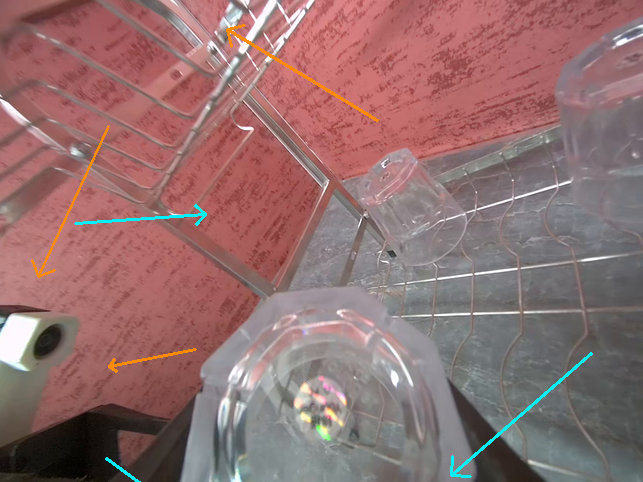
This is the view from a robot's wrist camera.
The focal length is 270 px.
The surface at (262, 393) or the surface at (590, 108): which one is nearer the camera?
surface at (262, 393)
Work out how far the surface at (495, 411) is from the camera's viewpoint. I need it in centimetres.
21.7
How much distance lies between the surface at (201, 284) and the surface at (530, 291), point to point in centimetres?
61.5
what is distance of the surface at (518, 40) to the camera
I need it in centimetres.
31.3
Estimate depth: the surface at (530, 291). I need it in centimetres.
24.9
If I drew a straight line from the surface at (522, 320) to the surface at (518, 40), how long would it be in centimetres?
30.3
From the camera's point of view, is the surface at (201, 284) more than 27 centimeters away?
Yes.
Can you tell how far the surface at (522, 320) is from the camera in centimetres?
23.1
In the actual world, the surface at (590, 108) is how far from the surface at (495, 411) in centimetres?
20.9
